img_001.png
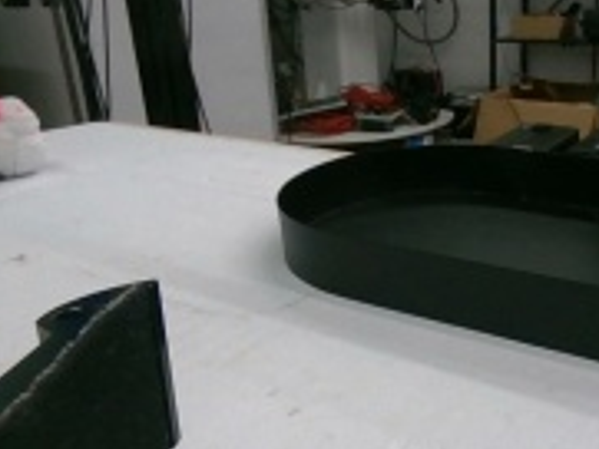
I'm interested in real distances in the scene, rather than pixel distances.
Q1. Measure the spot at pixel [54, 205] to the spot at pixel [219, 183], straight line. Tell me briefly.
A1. Close to 10.3 cm.

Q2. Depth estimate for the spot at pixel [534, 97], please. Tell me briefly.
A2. It's about 275.7 cm away.

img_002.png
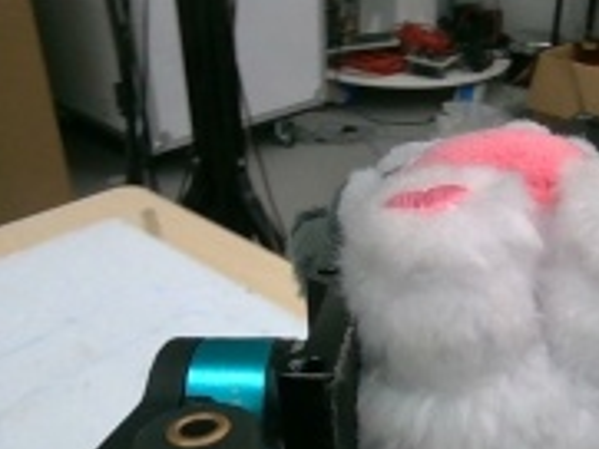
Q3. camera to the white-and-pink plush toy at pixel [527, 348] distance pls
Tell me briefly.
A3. That's 7.7 cm.

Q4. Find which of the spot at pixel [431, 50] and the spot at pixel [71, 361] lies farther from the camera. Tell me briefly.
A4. Looks like the spot at pixel [431, 50].

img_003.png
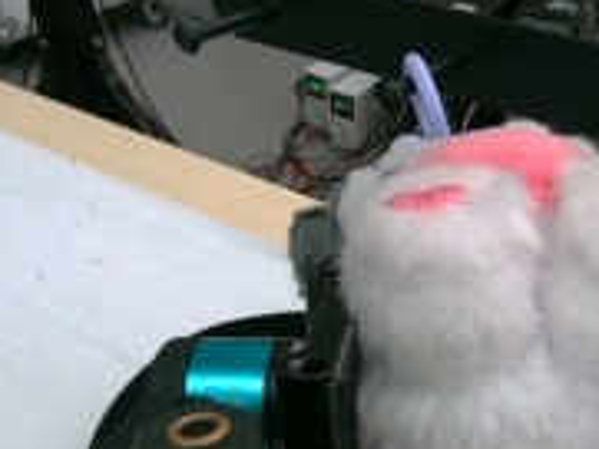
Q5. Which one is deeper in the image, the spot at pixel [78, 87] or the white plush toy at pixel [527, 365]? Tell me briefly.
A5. The spot at pixel [78, 87] is the farther one.

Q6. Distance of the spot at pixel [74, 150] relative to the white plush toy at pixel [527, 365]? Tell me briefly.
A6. It's about 54.5 cm.

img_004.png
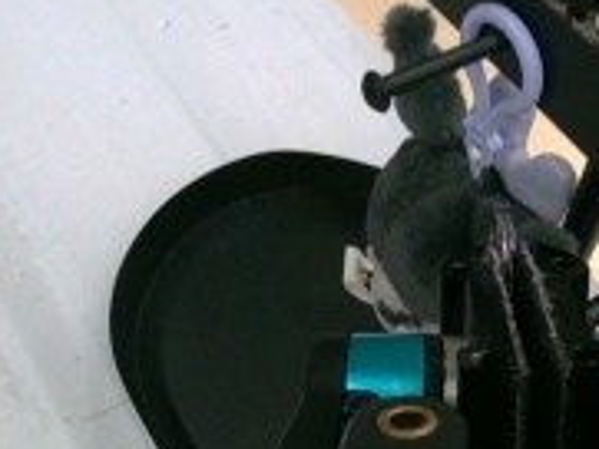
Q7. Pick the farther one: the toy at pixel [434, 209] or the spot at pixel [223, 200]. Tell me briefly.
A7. The spot at pixel [223, 200] is deeper.

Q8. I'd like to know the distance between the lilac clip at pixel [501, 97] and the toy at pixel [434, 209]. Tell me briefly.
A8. They're about 4.1 cm apart.

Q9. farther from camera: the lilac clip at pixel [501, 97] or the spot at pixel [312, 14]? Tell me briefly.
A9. Farther: the spot at pixel [312, 14]

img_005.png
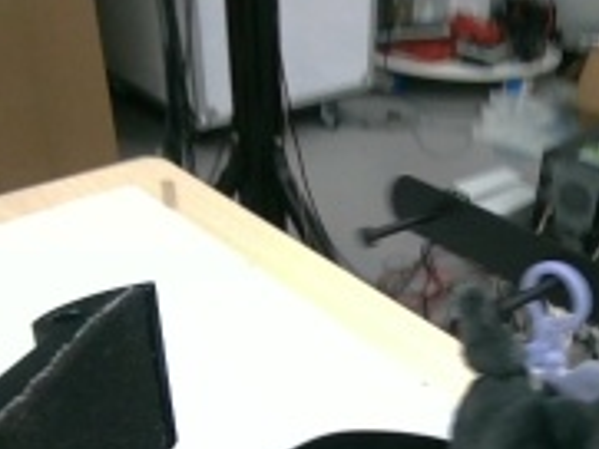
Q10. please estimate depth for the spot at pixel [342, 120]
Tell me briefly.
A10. Looks like 273.1 cm.

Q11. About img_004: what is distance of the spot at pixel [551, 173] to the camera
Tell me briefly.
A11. 18.9 cm, roughly.

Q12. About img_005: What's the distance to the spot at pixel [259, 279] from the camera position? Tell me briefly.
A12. I'd say 59.3 cm.

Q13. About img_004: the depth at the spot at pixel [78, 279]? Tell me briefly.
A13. Close to 35.3 cm.

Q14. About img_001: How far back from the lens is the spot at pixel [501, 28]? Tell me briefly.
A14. It's 337.9 cm away.

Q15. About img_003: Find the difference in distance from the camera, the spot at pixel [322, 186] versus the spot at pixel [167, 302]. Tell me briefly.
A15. Just about 125.4 cm.

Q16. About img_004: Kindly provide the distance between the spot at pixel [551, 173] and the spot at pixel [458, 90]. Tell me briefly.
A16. Roughly 3.8 cm in a straight line.

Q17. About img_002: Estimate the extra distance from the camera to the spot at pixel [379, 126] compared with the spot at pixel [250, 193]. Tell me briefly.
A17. Estimated 114.7 cm.

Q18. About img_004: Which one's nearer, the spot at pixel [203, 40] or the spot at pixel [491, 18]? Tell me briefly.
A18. I'd say the spot at pixel [491, 18].

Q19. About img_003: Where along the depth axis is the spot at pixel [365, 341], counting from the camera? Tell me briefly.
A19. Approximately 8.5 cm.

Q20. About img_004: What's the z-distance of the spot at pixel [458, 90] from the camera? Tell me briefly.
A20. Roughly 20.7 cm.

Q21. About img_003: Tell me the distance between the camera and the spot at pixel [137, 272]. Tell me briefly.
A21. Estimated at 42.6 cm.

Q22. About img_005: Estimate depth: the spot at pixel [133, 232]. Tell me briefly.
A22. Maybe 66.3 cm.

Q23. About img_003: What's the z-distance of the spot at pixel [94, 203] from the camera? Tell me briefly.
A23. Depth: 48.6 cm.

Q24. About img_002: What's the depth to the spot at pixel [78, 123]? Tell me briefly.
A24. That's 269.9 cm.

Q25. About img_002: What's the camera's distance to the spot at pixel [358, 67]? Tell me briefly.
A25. 297.2 cm or so.

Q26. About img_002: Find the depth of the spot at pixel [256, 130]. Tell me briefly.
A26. Approximately 270.7 cm.

